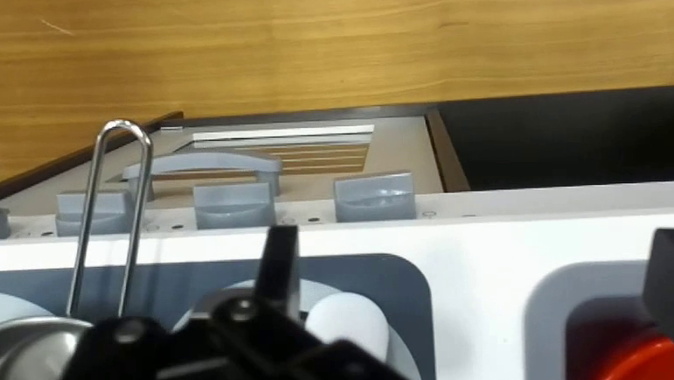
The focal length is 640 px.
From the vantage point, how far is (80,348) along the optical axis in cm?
10.7

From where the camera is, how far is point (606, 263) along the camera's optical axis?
0.786 feet

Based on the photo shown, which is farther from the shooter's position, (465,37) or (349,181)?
(465,37)

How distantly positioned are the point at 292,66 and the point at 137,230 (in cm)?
52.2

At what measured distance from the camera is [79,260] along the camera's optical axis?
0.242 meters

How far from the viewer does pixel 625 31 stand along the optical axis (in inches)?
26.72

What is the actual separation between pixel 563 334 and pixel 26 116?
73.0 centimetres

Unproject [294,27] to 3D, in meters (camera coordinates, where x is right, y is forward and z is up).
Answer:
(-0.048, 0.724, 0.184)

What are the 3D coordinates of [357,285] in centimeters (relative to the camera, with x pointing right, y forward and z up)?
(0.8, 25.6, -3.8)

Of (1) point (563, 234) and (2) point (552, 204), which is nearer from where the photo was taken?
(1) point (563, 234)

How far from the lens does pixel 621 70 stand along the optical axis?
690mm

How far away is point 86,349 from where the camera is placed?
0.105 metres

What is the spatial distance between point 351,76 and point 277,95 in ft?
0.295

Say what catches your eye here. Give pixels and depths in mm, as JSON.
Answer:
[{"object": "shaker", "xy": [350, 322], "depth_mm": 256}]

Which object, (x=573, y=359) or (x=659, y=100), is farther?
(x=659, y=100)

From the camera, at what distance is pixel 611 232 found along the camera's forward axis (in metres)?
0.236

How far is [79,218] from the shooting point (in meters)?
0.308

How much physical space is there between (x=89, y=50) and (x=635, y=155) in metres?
0.621
